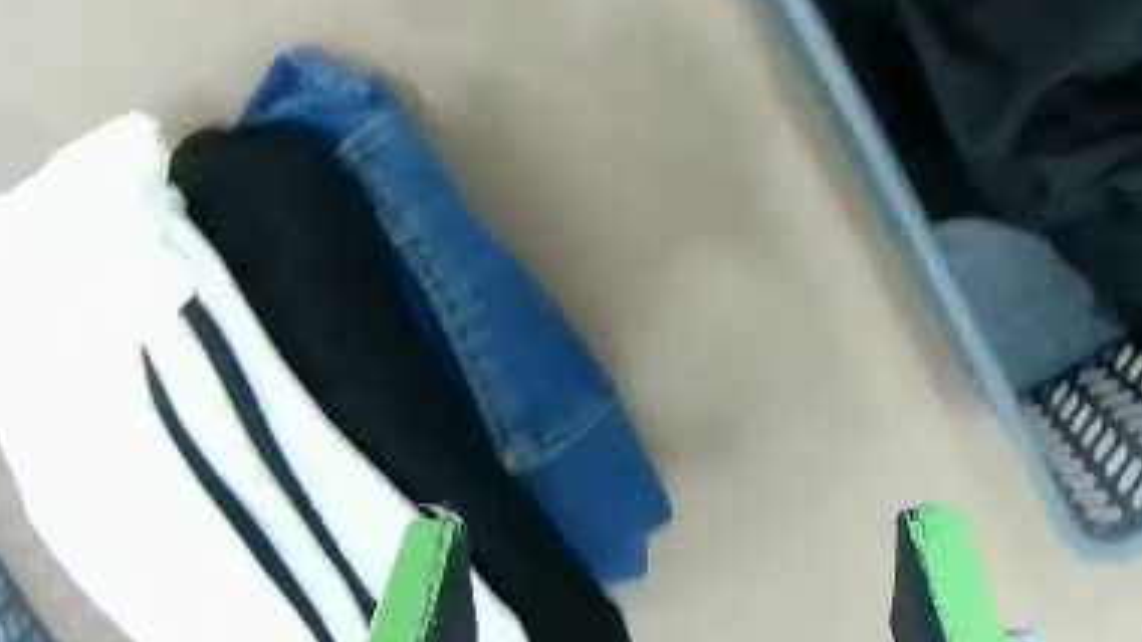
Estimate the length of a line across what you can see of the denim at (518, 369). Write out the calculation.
Actual size ≈ 22.5 cm
Edges: (281, 55), (646, 539)
Size in pixels = √((646 − 281)² + (539 − 55)²) = 606 px
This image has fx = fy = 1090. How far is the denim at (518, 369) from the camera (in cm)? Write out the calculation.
Depth = focal length × actual size / size in pixels = 1090 × 22.5 / 606 = 40.5 cm
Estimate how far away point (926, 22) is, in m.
0.29
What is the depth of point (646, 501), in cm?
40.5
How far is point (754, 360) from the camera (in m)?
0.43
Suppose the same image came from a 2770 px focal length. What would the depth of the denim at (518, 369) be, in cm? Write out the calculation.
Depth = focal length × actual size / size in pixels = 2770 × 22.5 / 606 = 102.8 cm
